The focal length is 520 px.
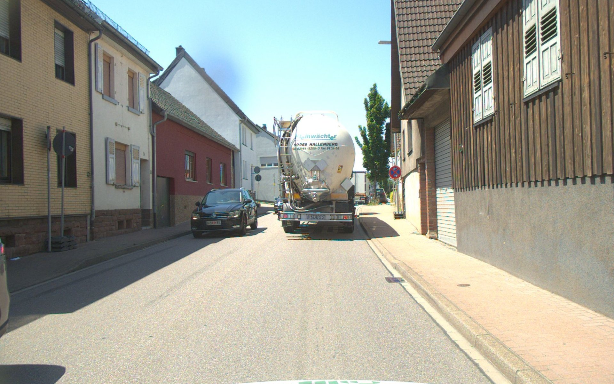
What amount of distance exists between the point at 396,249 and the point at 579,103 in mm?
7462

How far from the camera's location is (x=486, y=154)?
29.7ft

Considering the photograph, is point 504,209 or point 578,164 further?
point 504,209

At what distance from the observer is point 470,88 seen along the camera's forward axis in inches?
392

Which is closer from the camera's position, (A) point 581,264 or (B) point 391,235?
(A) point 581,264

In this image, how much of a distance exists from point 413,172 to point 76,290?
1263 cm

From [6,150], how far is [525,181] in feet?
36.6

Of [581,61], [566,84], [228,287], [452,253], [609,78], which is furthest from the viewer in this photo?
[452,253]

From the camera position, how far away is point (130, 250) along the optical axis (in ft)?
45.5

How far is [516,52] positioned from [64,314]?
23.8 feet

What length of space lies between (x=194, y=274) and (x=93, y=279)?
183 centimetres

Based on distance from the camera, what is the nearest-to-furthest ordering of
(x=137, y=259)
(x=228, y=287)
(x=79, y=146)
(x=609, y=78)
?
(x=609, y=78) → (x=228, y=287) → (x=137, y=259) → (x=79, y=146)

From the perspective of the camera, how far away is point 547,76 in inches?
257

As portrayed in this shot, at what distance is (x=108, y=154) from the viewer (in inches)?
656

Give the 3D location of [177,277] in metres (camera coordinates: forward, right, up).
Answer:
(9.22, -2.41, -1.50)

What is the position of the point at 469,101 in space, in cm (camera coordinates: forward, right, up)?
(1004, 307, 161)

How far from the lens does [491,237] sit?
912 cm

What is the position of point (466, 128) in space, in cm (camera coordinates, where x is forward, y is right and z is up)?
(1039, 310, 116)

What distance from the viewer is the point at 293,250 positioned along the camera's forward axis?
13.0m

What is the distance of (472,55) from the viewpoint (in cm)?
982

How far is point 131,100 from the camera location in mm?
19420

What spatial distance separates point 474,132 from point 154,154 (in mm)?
14652

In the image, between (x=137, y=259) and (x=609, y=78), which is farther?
(x=137, y=259)
